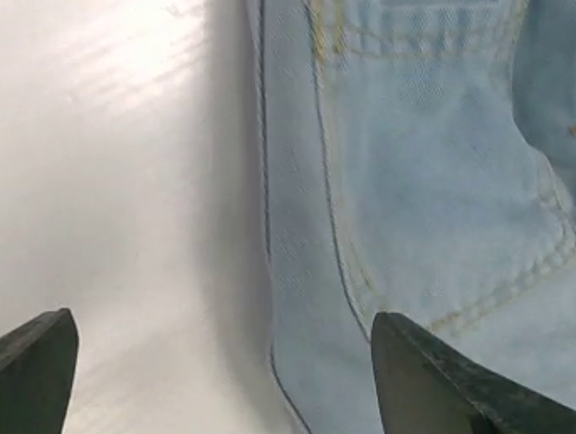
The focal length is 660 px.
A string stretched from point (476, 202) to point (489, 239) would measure 0.6 in.
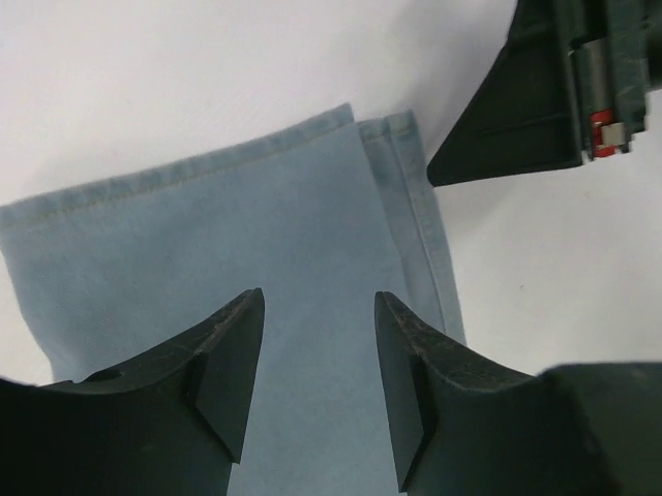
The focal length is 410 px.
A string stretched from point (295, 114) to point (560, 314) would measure 9.6 in.
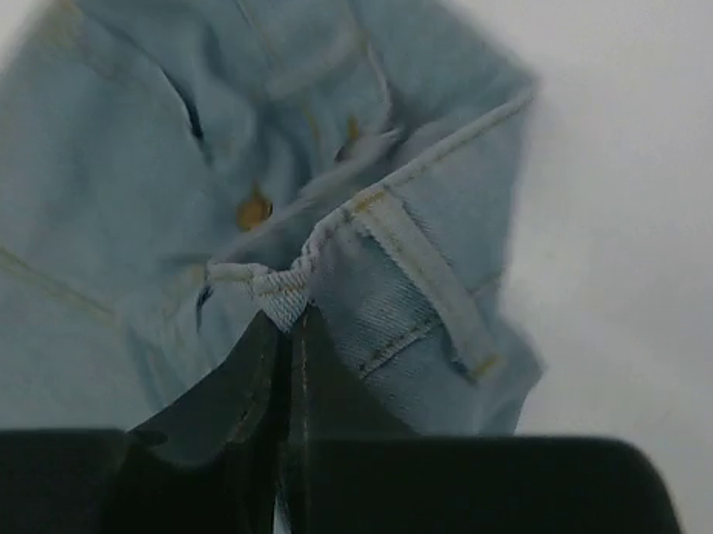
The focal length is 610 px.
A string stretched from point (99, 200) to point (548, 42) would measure 9.6 in.
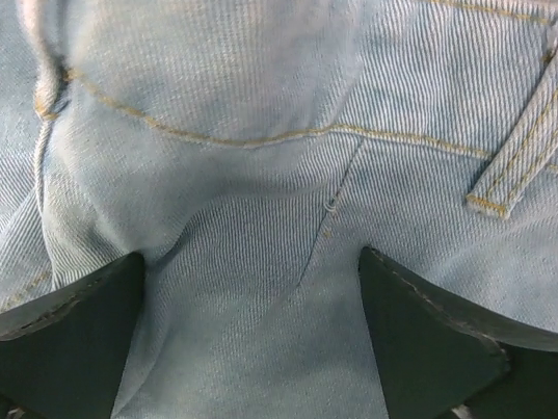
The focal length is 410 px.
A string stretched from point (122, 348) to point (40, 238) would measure 1.9 in.
